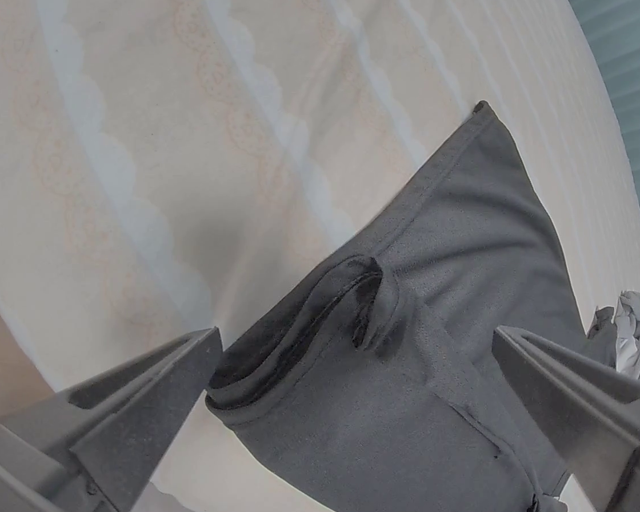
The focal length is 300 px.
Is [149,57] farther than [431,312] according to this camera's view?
No

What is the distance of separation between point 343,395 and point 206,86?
0.533 ft

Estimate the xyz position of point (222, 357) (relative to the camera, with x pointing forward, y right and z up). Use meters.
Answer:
(0.125, -0.041, -0.044)

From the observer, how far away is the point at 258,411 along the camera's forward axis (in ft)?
0.401

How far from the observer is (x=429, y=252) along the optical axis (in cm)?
17.5

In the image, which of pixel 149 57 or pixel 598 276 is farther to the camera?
pixel 598 276

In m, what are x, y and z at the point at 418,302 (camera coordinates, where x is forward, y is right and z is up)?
(0.171, 0.057, -0.029)

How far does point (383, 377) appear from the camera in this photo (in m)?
0.160

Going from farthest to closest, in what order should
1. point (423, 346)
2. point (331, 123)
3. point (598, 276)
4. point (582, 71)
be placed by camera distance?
point (582, 71), point (598, 276), point (423, 346), point (331, 123)

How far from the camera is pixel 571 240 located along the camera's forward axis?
0.313m

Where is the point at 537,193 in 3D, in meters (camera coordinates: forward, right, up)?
(0.262, 0.232, 0.058)

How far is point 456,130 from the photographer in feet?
0.643

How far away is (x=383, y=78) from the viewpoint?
0.163 metres

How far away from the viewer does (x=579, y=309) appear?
0.330 meters

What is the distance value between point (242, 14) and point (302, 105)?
0.060 m

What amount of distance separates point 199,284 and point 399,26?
0.214m

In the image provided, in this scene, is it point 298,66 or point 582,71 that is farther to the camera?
point 582,71

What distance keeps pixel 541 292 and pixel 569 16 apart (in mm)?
968

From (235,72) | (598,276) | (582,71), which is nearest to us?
(235,72)

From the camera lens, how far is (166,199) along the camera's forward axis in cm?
11.3

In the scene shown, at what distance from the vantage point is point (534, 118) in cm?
27.2

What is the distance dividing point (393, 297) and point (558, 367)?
96mm

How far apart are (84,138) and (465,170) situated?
0.224 meters
